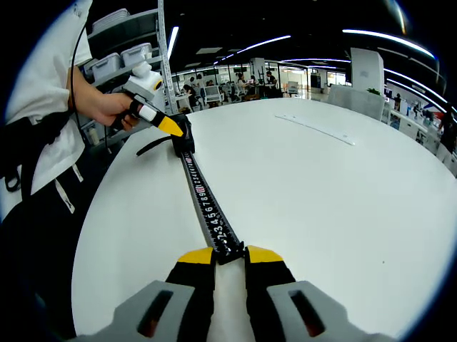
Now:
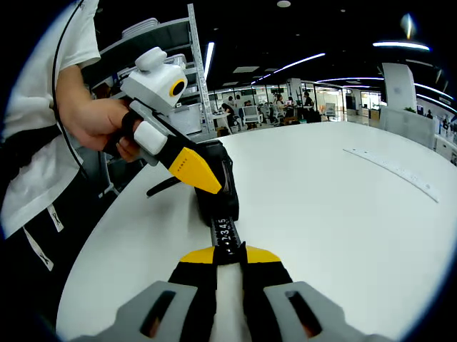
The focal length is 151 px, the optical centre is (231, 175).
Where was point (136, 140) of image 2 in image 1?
[140, 115]
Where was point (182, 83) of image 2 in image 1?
[160, 82]
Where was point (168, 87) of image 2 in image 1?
[153, 85]
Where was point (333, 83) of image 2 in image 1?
[299, 62]
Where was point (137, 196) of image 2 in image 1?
[128, 158]
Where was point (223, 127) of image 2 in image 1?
[185, 108]
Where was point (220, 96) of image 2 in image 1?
[182, 77]
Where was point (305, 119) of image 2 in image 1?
[266, 96]
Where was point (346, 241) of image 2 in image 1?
[252, 155]
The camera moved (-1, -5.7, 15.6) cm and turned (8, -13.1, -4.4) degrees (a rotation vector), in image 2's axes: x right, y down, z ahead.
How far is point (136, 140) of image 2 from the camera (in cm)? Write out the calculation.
In image 1: (140, 115)
Lens distortion: too large to triangulate
Estimated depth ≈ 12.1 cm
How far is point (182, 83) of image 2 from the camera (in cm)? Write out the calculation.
In image 1: (160, 82)
Lens distortion: too large to triangulate
Estimated depth ≈ 16.2 cm
